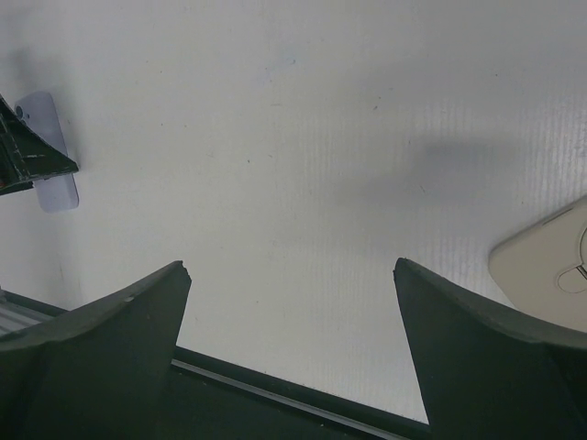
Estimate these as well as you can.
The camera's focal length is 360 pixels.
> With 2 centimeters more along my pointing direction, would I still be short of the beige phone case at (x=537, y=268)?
yes
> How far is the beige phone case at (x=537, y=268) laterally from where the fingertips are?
right by 0.157 meters
